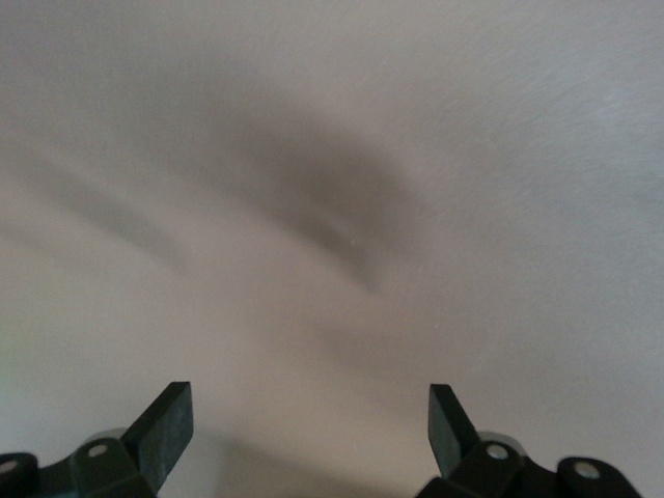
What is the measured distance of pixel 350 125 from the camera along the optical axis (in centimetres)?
15.2

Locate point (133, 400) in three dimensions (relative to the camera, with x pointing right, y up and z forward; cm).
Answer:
(-14.2, -10.4, 28.1)

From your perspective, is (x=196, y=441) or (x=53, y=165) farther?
(x=196, y=441)

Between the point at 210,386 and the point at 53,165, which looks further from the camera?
the point at 210,386

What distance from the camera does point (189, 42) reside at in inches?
5.63

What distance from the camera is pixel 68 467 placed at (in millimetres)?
99

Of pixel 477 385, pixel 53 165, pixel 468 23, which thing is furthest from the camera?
pixel 477 385

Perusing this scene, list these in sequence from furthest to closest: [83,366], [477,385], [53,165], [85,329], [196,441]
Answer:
[196,441], [83,366], [85,329], [477,385], [53,165]

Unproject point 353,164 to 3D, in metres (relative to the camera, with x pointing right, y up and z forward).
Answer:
(0.007, 0.036, 0.161)

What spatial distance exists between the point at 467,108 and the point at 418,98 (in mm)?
18

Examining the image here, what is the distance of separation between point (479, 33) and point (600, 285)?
120 millimetres

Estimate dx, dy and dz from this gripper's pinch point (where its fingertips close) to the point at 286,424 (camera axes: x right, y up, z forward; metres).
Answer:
(-0.022, -0.054, 0.106)

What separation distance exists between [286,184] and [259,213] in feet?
0.065

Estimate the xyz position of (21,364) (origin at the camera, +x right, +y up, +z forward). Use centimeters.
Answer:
(-21.7, -7.7, 27.5)

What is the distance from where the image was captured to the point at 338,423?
0.262 m

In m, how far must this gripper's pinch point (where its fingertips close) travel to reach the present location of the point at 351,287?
0.058

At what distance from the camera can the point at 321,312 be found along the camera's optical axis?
8.21 inches

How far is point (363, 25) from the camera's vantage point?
0.133 m

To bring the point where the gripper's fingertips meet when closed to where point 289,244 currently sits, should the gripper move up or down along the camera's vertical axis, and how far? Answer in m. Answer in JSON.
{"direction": "up", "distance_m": 0.066}

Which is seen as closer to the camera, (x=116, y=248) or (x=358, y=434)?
(x=116, y=248)

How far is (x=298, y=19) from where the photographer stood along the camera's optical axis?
0.134 meters

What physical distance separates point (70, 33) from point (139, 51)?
0.087ft

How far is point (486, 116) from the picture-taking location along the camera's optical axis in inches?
5.64

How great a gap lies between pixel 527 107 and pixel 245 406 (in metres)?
0.235

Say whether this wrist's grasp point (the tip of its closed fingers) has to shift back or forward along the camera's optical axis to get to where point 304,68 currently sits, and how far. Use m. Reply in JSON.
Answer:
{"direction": "back", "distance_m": 0.021}

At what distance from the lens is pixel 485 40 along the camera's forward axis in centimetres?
13.0

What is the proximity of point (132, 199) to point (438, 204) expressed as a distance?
138mm
